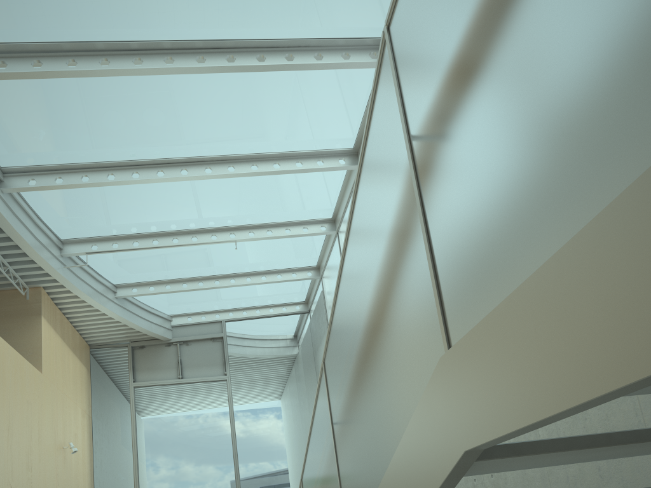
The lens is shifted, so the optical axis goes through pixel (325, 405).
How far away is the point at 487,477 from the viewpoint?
447 cm

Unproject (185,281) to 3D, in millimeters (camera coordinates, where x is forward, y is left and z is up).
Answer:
(10166, 2638, 2331)

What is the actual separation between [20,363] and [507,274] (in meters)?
7.61

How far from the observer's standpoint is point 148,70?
17.1 ft

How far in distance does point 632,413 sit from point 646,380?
95.5 inches

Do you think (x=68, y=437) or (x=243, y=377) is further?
(x=243, y=377)

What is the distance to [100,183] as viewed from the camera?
668 cm

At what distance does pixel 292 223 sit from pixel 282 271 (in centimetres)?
169

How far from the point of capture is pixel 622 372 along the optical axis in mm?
739

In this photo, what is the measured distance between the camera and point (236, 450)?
36.8 ft

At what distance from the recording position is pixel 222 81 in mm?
5798

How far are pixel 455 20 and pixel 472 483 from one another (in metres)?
4.05

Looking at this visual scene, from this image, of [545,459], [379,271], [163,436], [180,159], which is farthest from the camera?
[163,436]

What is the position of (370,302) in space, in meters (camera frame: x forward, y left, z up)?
(1.96, -0.16, 0.38)

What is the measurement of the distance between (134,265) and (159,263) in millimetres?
412

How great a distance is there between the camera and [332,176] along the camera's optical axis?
7855 mm

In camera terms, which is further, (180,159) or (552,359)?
(180,159)

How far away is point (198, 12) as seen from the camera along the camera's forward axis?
498 cm

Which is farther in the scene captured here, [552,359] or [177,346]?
[177,346]

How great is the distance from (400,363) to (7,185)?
6761 mm

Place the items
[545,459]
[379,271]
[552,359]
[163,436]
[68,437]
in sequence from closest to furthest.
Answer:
[552,359] → [545,459] → [379,271] → [68,437] → [163,436]

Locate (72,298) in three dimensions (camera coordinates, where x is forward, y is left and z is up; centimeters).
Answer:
(903, 422, 178)

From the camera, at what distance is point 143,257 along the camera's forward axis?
9.07m
